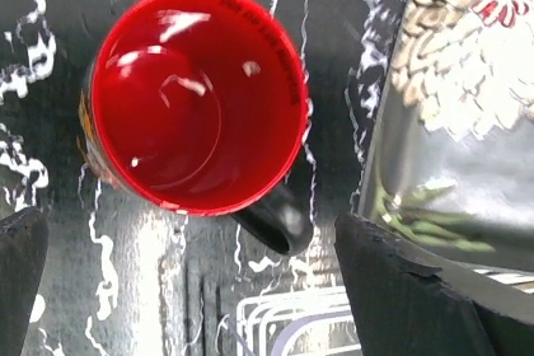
depth at the red mug: 0.31 metres
lens-to-floral saucer distance: 0.26 metres
breadth of the red mug: 0.10 metres
Distance (the red mug near [193, 103], the floral saucer near [485, 171]): 0.17 metres
